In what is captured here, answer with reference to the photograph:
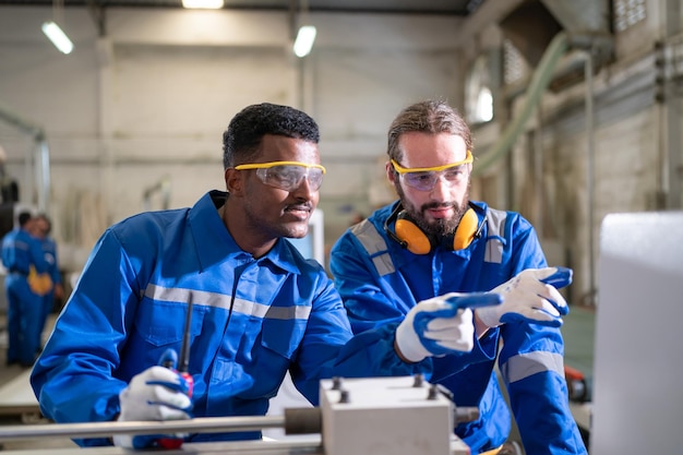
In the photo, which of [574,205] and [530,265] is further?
[574,205]

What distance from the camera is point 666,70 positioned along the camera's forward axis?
14.7 ft

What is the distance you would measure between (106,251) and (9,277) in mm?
4837

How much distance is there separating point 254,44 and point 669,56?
18.9 ft

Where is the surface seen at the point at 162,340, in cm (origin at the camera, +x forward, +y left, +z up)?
(137, 40, -25)

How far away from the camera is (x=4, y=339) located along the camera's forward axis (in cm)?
672

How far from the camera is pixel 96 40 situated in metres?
8.51

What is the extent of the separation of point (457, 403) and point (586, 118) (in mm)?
4641

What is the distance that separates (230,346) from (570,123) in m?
5.44

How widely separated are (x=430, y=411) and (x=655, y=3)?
476cm

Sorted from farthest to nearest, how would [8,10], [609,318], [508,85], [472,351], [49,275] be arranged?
[8,10] → [508,85] → [49,275] → [472,351] → [609,318]

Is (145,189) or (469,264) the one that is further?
(145,189)

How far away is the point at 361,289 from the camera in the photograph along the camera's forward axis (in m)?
1.59

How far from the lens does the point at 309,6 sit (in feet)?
28.4

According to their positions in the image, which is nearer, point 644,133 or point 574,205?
point 644,133

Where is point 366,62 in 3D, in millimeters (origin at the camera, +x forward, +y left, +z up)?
(8953, -358, 2403)

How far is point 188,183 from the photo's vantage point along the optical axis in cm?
874

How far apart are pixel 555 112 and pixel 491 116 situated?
191cm

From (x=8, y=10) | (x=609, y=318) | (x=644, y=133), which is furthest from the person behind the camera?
(x=8, y=10)

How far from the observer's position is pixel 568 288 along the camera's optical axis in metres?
6.01

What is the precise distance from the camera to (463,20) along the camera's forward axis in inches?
355

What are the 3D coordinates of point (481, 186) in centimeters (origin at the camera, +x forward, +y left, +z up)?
(816, -186, 55)

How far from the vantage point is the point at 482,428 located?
1.54 meters
